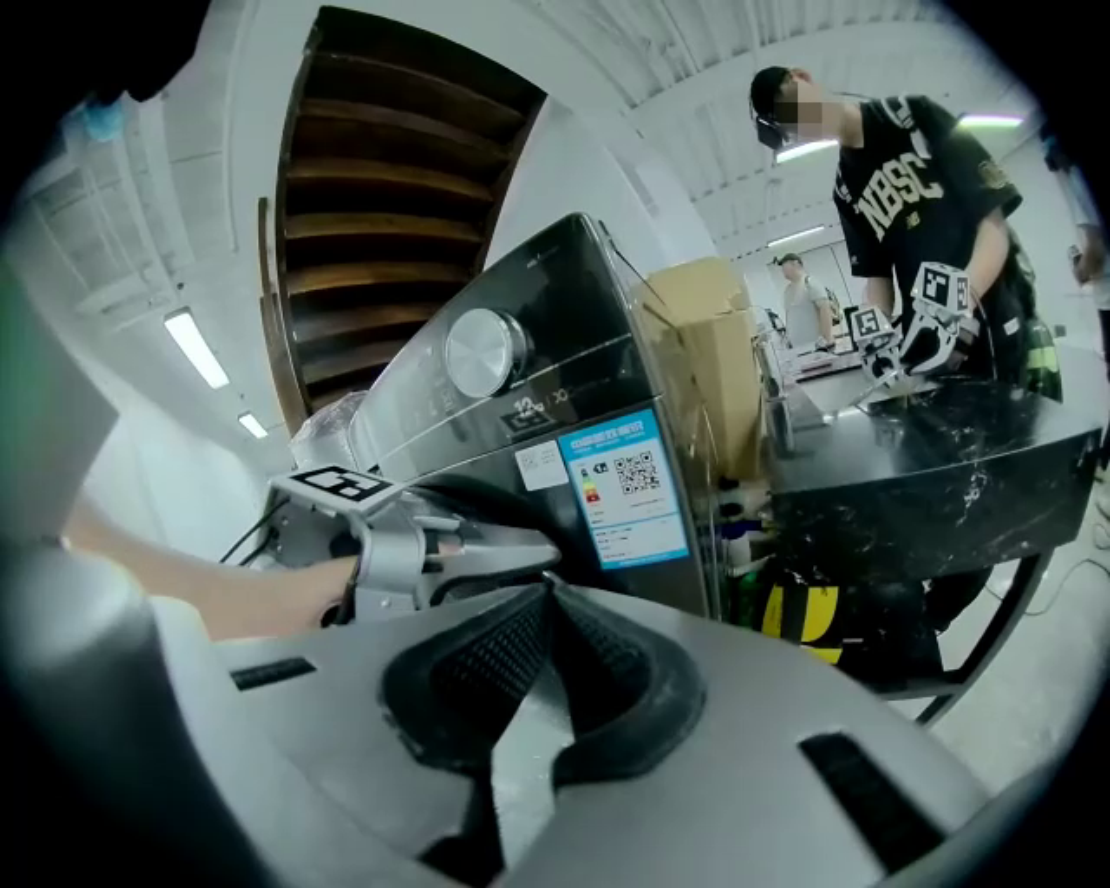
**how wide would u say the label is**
6.6 cm.

